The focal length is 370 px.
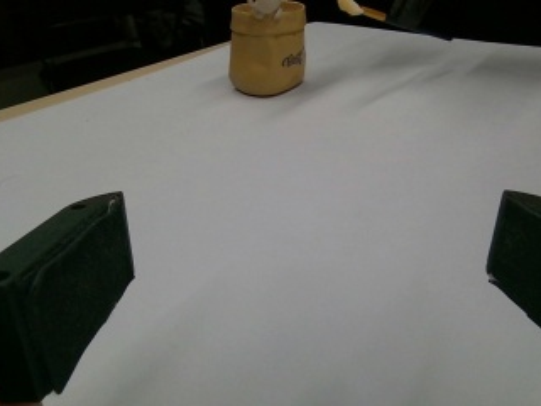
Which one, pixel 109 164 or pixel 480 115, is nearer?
pixel 109 164

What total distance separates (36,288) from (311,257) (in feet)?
0.487

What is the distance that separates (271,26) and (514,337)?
0.312 meters

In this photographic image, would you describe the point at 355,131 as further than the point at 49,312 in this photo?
Yes

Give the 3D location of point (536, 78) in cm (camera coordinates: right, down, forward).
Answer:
(30.0, -14.0, 40.0)

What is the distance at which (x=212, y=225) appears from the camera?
0.222m

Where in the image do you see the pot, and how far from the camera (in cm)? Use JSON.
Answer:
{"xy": [269, 44], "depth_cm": 35.2}

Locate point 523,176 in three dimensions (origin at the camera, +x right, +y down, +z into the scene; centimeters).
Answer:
(17.6, -1.8, 24.8)

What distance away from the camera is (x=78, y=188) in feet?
0.859

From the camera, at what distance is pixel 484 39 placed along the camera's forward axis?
55.5cm

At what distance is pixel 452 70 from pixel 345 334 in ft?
1.304

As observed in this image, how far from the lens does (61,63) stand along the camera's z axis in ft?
4.116

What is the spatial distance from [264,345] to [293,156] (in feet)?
0.530

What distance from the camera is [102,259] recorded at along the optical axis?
82 mm

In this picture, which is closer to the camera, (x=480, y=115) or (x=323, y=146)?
(x=323, y=146)

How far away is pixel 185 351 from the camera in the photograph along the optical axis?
0.157 m

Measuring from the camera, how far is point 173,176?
10.57 inches

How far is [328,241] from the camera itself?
0.206m
